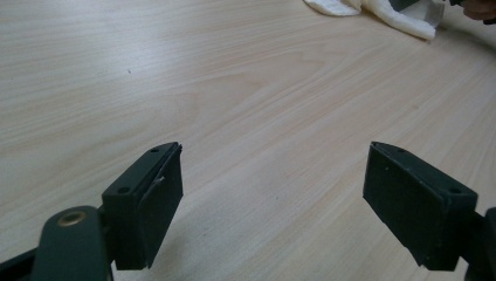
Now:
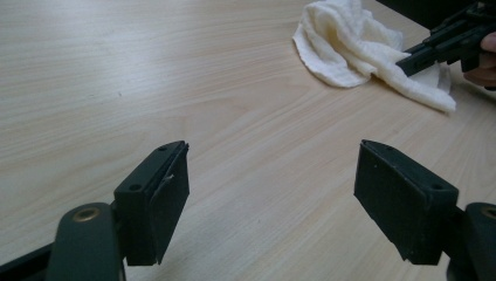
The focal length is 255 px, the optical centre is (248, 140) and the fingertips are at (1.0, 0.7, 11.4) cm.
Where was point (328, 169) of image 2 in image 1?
[346, 145]
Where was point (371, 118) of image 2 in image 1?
[390, 94]
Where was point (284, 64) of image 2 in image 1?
[297, 39]
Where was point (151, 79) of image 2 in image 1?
[160, 55]
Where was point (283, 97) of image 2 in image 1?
[297, 73]
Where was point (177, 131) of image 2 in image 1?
[189, 108]
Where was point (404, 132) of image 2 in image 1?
[424, 108]
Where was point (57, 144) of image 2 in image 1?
[69, 122]
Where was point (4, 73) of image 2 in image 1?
[11, 51]
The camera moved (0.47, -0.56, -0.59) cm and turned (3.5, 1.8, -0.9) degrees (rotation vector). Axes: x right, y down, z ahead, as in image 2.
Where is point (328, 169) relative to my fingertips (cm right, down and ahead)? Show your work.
In image 1: (346, 145)
Lens distortion: small
Without the rotation = (346, 145) rotated by (-3.5, -1.8, 0.9) degrees = (337, 162)
Disparity in x = 337 - 328 = 9 px, too small to triangulate
Depth ~ 19.4 cm
Right of the camera = (x - centre x) * depth / focal length = (328 - 248) * 19.4 / 255 = 6.1 cm
Down from the camera = (y - centre y) * depth / focal length = (169 - 140) * 19.4 / 255 = 2.2 cm
Offset = (right, down, depth) - fingertips = (6.1, 2.2, 19.4) - (1.0, 0.7, 11.4) = (5.1, 1.5, 8.0) cm
Between the fingers? no
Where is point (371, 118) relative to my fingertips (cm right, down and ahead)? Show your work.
In image 1: (390, 94)
Lens distortion: small
Without the rotation = (390, 94) rotated by (-3.5, -1.8, 0.9) degrees = (379, 113)
Disparity in x = 379 - 371 = 8 px, too small to triangulate
Depth ~ 25.2 cm
Right of the camera = (x - centre x) * depth / focal length = (371 - 248) * 25.2 / 255 = 12.2 cm
Down from the camera = (y - centre y) * depth / focal length = (118 - 140) * 25.2 / 255 = -2.2 cm
Offset = (right, down, depth) - fingertips = (12.2, -2.2, 25.2) - (1.0, 0.7, 11.4) = (11.2, -2.9, 13.8) cm
Between the fingers? no
